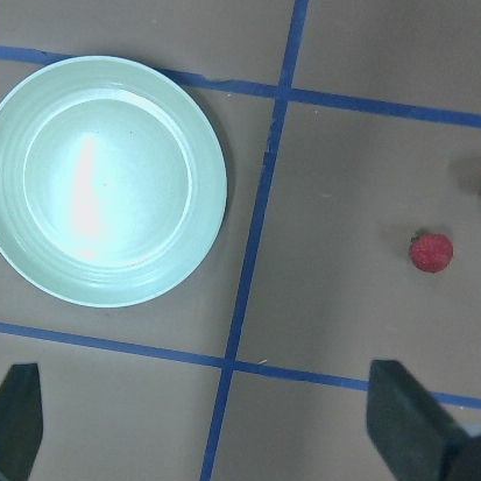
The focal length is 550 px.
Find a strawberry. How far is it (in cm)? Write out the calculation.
Pixel: (430, 250)
Edges: (430, 234), (430, 271)
Apparent size = 271 - 234 = 37 px
Physical size ≈ 2.9 cm
Depth = focal length * physical size / apparent size = 550 * 2.9 / 37 = 43.1 cm
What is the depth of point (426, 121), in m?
0.42
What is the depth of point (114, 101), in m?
0.42
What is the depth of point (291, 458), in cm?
51.0
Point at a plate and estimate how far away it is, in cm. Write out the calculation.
Pixel: (101, 181)
Edges: (101, 56), (101, 306)
Apparent size = 306 - 56 = 250 px
Physical size ≈ 19.7 cm
Depth = focal length * physical size / apparent size = 550 * 19.7 / 250 = 43.3 cm
